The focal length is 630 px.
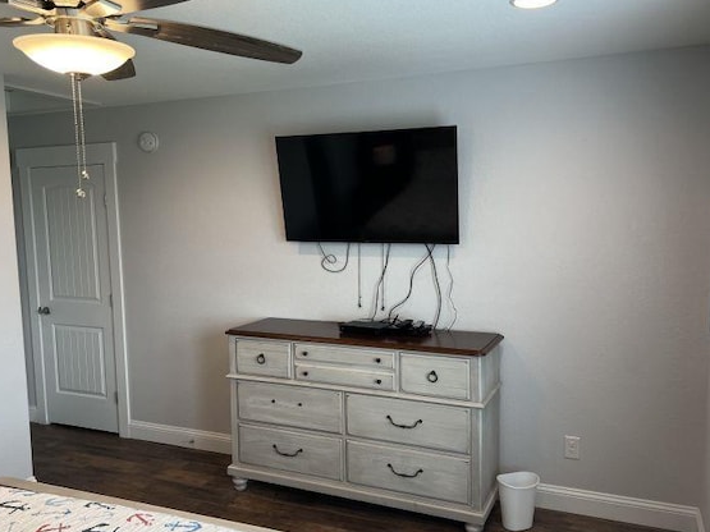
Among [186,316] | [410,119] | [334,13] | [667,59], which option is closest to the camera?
[334,13]

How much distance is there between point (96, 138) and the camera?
14.6ft

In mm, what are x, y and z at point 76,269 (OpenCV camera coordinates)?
(-2056, 24, 4634)

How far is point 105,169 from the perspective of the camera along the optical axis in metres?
4.41

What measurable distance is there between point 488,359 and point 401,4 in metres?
1.75

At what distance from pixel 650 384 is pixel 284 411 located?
6.35ft

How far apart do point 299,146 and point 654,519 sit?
2.76 metres

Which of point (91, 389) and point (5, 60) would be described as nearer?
point (5, 60)

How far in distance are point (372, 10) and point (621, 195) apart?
1601mm

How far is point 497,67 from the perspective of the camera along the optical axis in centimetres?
333

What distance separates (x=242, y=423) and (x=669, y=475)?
2.31 meters

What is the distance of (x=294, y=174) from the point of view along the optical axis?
3.74m

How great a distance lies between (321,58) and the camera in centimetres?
310

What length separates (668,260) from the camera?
3091mm

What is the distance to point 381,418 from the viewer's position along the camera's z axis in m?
3.29

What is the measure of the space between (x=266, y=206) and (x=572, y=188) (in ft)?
5.99

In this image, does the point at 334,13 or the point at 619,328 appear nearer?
the point at 334,13

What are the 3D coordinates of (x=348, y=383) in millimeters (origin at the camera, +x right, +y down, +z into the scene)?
(-34, 627, 3361)

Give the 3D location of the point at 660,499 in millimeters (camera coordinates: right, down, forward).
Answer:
(1555, 1187, 3192)

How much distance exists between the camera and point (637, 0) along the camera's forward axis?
7.55 feet

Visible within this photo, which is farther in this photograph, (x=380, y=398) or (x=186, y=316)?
(x=186, y=316)

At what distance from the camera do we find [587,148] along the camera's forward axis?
3204mm

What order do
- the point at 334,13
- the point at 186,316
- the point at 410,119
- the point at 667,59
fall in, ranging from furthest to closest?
the point at 186,316, the point at 410,119, the point at 667,59, the point at 334,13
